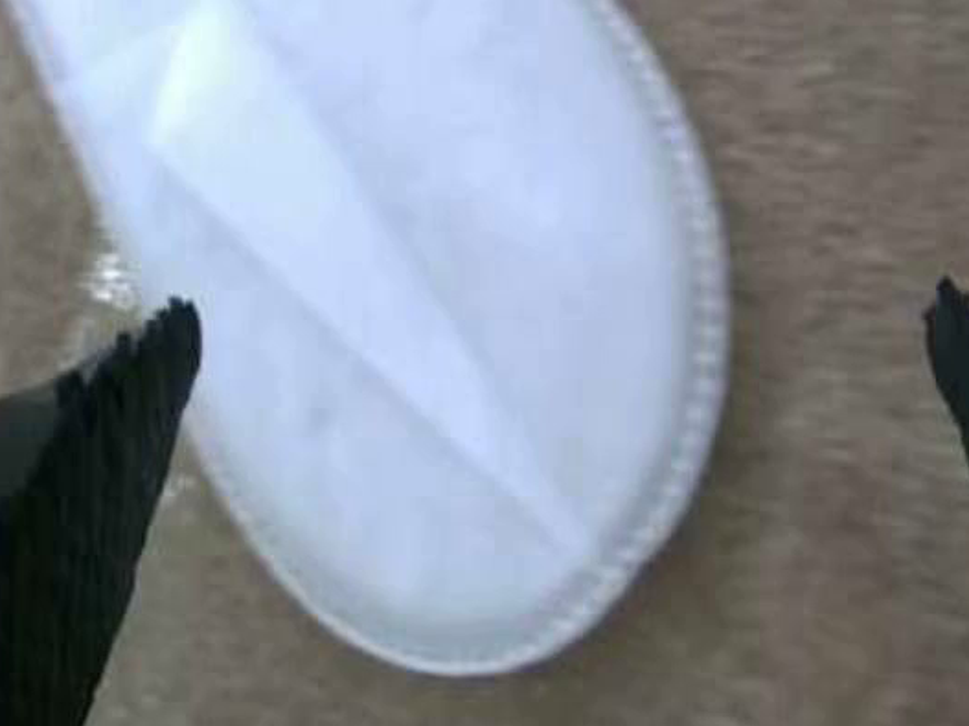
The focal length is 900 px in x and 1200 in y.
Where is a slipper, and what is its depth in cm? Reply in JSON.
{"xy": [385, 204], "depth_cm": 17.8}
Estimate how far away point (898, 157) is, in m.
0.163
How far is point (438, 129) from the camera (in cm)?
17.7
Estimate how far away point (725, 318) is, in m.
0.165
